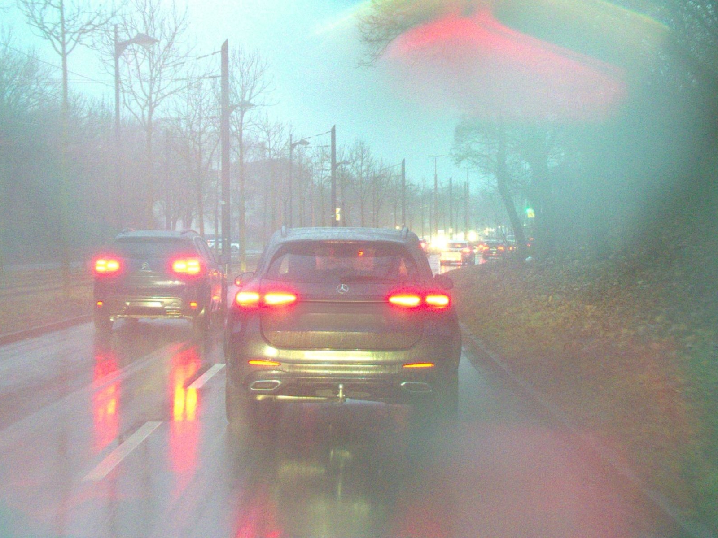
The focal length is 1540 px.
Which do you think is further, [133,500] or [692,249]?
[692,249]

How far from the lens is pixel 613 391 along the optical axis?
1310 cm

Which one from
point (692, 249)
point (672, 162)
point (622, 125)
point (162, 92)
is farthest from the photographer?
point (162, 92)

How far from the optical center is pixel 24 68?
61159 mm

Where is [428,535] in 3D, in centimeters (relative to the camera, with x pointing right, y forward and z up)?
(50, 1116, -192)

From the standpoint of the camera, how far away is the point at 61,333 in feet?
77.7

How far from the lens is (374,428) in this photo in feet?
36.6

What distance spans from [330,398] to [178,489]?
4.15 ft

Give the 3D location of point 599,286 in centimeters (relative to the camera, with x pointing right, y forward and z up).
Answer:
(375, 2398, -27)

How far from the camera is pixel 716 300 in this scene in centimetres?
1706

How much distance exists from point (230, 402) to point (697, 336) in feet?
18.3

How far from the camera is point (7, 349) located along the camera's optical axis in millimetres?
20498

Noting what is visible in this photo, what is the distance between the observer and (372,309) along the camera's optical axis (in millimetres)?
11220

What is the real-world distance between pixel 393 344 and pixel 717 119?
18674 millimetres

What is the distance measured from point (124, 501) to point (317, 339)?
5.91ft

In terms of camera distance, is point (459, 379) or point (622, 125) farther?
point (622, 125)

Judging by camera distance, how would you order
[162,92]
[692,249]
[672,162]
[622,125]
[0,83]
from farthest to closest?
[0,83] > [162,92] > [672,162] > [622,125] > [692,249]

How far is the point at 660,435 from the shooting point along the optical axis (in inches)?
411

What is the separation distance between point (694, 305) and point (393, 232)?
7361 millimetres

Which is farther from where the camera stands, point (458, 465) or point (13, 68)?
point (13, 68)

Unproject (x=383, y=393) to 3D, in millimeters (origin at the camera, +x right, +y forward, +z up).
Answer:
(177, 11195, -900)

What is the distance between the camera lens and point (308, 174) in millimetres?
11220

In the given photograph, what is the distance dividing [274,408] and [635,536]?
12.5 feet
